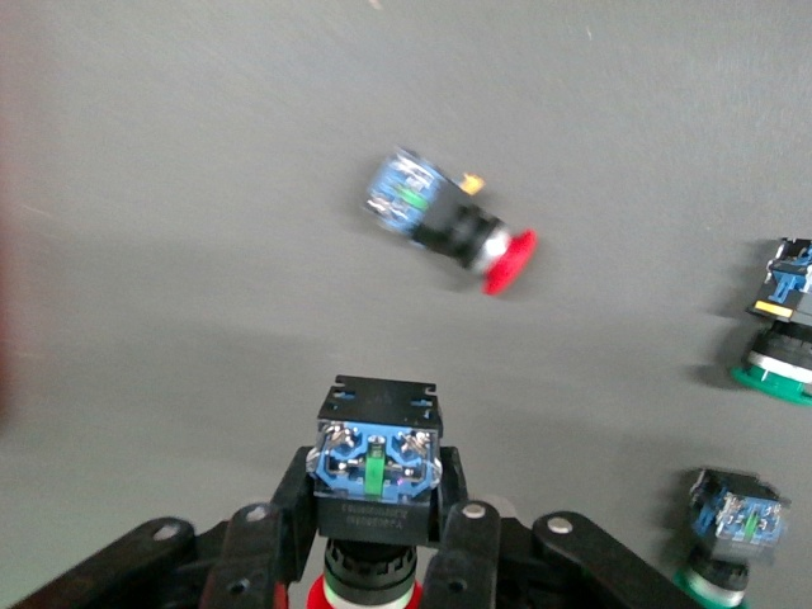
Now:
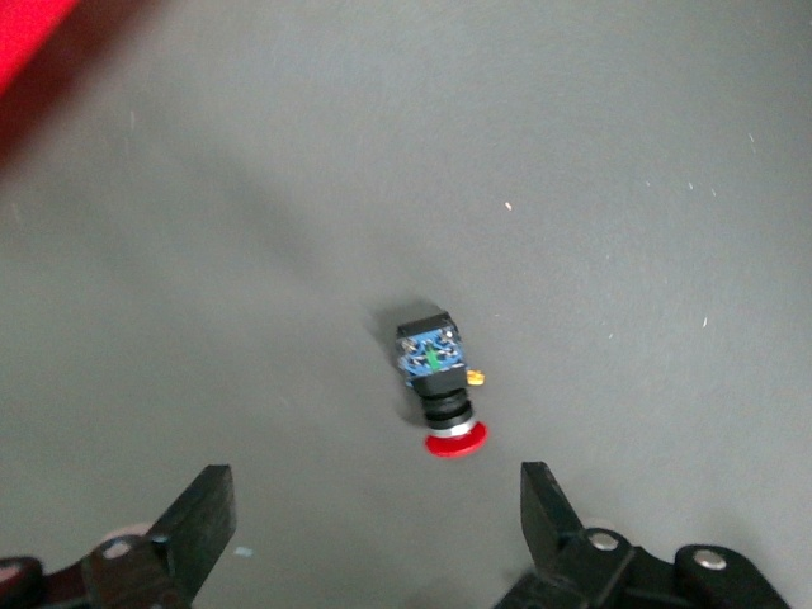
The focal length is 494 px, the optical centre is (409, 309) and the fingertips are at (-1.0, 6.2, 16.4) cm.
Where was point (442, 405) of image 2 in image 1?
[456, 235]
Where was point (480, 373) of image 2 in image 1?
[471, 176]
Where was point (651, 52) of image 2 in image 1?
out of view
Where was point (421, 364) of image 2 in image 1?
[408, 212]
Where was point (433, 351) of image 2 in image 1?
[407, 189]
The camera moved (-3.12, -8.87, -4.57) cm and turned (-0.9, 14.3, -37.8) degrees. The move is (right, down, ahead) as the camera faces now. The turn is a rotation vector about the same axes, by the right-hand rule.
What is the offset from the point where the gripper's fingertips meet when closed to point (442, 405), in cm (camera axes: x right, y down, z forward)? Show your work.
In image 1: (456, 235)
Lens distortion: small
Corrected for the turn = (456, 235) rotated by (0.9, -14.3, 37.8) degrees = (379, 233)
Shift in y = 233 - 405 = -172 px
Pixels from centre = 233 - 309 = -76 px
Depth = (focal length · move down - pixels from centre · move ahead) / shift = (494 · (-8.87) - (-76) · (-4.57)) / (-172) = (-4381.78 - 347.32) / (-172) = -4729.1 / (-172) = 27.5 cm
Right of the camera = (x - centre x) · depth / focal length = (442 - 409) · 27.5 / 494 = 1.8 cm
Down from the camera = (y - centre y) · depth / focal length = (405 - 309) · 27.5 / 494 = 5.3 cm
From the fingertips = (right, down, depth) - fingertips = (1.8, 5.3, 27.5) - (-1.0, 6.2, 16.4) = (2.8, -0.9, 11.1) cm
Between the fingers? no
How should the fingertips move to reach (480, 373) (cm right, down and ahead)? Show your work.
In image 1: (471, 176)
Lens distortion: small
Corrected for the turn = (471, 176) rotated by (0.9, -14.3, 37.8) degrees = (426, 197)
Shift in y = 197 - 373 = -176 px
Pixels from centre = 197 - 309 = -112 px
Depth = (focal length · move down - pixels from centre · move ahead) / shift = (494 · (-8.87) - (-112) · (-4.57)) / (-176) = (-4381.78 - 511.84) / (-176) = -4893.62 / (-176) = 27.8 cm
Right of the camera = (x - centre x) · depth / focal length = (480 - 409) · 27.8 / 494 = 4.0 cm
Down from the camera = (y - centre y) · depth / focal length = (373 - 309) · 27.8 / 494 = 3.6 cm
From the fingertips = (right, down, depth) - fingertips = (4.0, 3.6, 27.8) - (-1.0, 6.2, 16.4) = (5.0, -2.6, 11.4) cm
Between the fingers? no
